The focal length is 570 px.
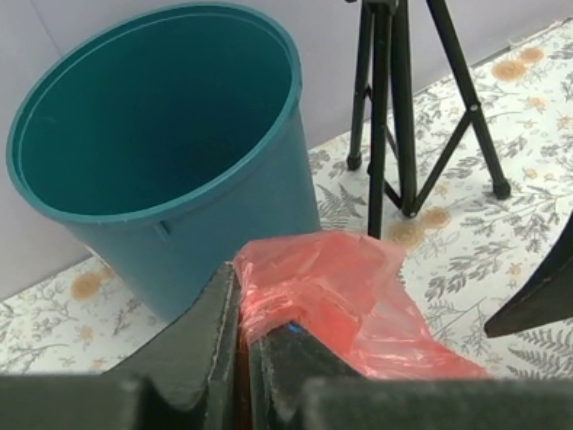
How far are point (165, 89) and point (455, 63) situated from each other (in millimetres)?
275

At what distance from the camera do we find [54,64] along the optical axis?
50.2 cm

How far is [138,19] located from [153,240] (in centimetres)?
23.6

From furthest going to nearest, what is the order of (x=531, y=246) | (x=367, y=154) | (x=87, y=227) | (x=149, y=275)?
(x=367, y=154) > (x=531, y=246) > (x=149, y=275) > (x=87, y=227)

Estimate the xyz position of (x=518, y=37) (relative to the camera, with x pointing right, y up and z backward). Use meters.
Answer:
(0.318, 0.245, -0.799)

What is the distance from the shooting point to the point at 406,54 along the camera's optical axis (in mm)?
470

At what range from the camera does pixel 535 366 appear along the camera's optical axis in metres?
0.533

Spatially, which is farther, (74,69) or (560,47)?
(560,47)

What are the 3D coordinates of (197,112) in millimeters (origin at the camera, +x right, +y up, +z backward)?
(-93, 106, -588)

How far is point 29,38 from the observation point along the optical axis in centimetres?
51.6

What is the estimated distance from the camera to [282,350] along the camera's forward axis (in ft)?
0.295

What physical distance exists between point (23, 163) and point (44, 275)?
305 millimetres

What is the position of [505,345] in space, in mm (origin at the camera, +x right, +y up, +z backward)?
(206, -123, -551)

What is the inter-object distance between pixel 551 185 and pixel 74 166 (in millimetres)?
505

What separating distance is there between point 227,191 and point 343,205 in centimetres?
32.3

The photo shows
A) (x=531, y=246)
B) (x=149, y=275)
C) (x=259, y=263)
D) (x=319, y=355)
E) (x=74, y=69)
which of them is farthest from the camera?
(x=531, y=246)

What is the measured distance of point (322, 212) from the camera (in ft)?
2.253

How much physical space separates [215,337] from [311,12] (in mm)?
589

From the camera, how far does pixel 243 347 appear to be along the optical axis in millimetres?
103

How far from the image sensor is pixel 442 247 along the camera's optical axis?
627 mm

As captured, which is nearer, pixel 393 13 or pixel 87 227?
pixel 87 227

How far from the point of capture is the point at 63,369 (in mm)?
629

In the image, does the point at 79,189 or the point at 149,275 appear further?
the point at 79,189
